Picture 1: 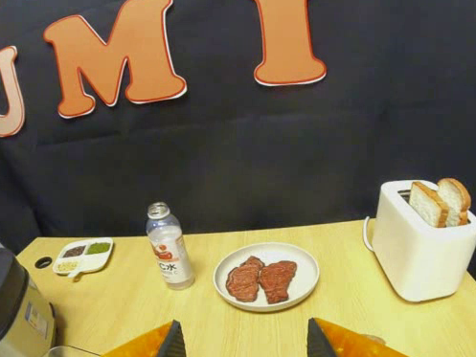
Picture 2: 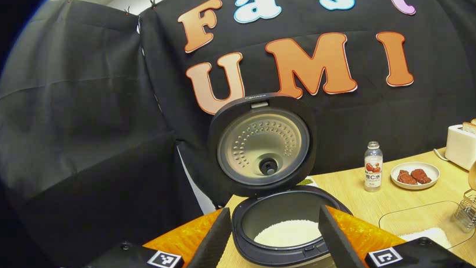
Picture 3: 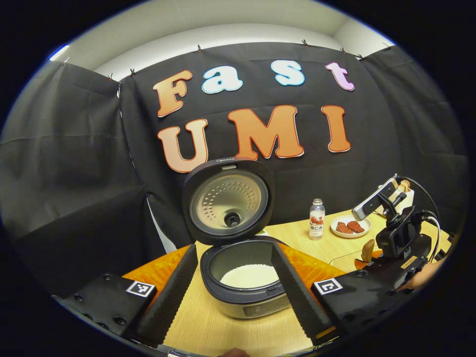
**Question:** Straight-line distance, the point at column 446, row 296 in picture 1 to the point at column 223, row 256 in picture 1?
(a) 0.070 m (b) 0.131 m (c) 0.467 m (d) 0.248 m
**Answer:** (c) 0.467 m

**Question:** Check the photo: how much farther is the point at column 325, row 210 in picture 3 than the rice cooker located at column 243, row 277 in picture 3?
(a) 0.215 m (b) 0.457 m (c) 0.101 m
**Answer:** (b) 0.457 m

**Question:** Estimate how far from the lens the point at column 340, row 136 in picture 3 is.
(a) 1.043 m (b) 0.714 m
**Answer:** (b) 0.714 m

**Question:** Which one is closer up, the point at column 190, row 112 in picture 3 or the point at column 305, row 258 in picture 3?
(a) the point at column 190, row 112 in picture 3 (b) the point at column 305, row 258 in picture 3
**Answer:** (b) the point at column 305, row 258 in picture 3

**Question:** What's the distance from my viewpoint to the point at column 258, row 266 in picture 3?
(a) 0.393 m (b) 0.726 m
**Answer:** (a) 0.393 m

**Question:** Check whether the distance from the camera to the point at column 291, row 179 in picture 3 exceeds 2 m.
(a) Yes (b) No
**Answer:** (b) No

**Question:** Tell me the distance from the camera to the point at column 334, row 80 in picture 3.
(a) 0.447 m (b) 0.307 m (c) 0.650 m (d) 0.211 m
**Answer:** (c) 0.650 m

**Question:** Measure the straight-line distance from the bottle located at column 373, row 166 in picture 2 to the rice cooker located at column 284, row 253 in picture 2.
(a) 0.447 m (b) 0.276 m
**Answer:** (a) 0.447 m

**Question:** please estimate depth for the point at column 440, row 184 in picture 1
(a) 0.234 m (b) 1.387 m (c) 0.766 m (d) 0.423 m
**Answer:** (d) 0.423 m

